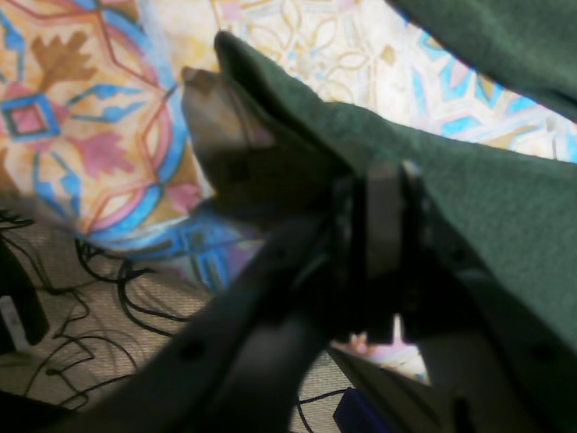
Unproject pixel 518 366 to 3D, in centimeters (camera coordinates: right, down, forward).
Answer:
(3.3, 2.2, 5.5)

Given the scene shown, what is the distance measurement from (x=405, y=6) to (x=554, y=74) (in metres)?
0.085

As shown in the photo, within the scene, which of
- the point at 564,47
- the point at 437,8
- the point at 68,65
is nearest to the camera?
the point at 68,65

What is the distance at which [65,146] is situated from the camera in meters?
0.154

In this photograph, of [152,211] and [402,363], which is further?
[402,363]

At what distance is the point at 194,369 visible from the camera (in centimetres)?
6.4

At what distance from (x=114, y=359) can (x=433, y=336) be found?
0.893m

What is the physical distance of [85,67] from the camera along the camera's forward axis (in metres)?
0.153

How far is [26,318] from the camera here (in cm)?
83.4

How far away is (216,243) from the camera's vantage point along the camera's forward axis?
166 mm

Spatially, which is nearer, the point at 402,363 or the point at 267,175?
the point at 267,175

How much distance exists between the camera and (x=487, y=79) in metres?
0.188

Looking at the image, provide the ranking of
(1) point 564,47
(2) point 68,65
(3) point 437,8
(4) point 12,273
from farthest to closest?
(4) point 12,273
(1) point 564,47
(3) point 437,8
(2) point 68,65

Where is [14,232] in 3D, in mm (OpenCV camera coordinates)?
(-451, 28, 825)

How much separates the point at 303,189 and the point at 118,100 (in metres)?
0.067

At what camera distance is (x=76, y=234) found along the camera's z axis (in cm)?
16.2

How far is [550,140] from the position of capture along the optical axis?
20.0 centimetres

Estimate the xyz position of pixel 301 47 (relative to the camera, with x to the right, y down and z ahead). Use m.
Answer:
(0.006, -0.066, 0.167)

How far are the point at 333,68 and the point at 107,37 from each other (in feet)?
0.255

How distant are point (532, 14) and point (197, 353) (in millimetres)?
215

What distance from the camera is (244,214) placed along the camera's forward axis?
0.534 ft

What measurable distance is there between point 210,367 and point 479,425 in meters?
0.045

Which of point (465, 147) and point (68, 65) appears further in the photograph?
point (465, 147)
